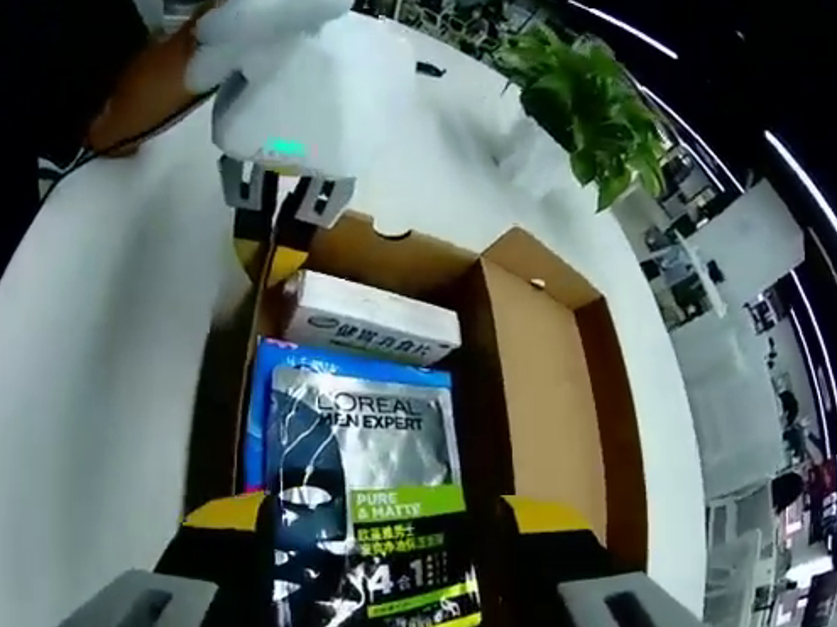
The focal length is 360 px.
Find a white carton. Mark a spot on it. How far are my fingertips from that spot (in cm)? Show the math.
Where the fingertips would meet: at (400, 485), depth ≈ 12.8 cm
White carton: at (332, 311), depth ≈ 21.5 cm
Ahead = object depth - fingertip depth = 21.5 - 12.8 = 8.7 cm
Right of the fingertips ≈ -3.4 cm
Down from the fingertips ≈ -7.2 cm
Total distance = √(ahead² + right² + down²) = √(8.7² + (-3.4)² + (-7.2)²) = 11.8 cm
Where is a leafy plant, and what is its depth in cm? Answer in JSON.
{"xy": [579, 95], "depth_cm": 38.3}
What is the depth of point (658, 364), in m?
0.568
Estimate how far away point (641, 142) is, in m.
0.375
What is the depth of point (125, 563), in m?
0.151
